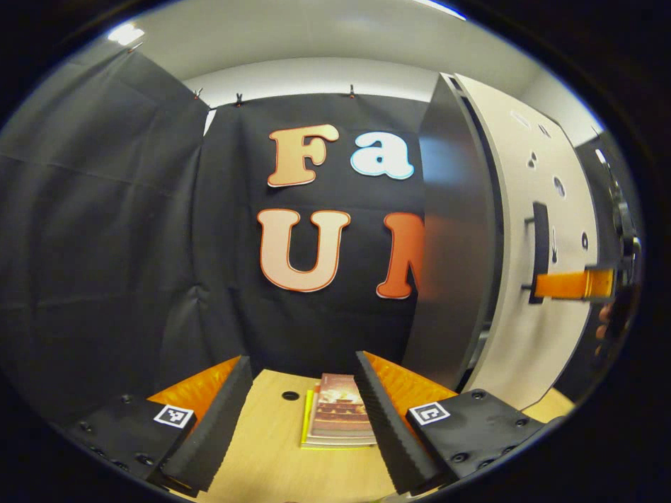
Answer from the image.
Prompt: Which object lies further away from the lens, the surface at (262,96) or the surface at (151,281)?
Response: the surface at (262,96)

Prompt: Which object lies further away from the lens, the surface at (273,393) or the surface at (280,342)?
Response: the surface at (280,342)

Prompt: Which object lies further away from the lens, the surface at (262,112) or the surface at (180,135)?
Response: the surface at (262,112)

Prompt: Less than 400 mm between the lens and the surface at (194,299)?
Response: no

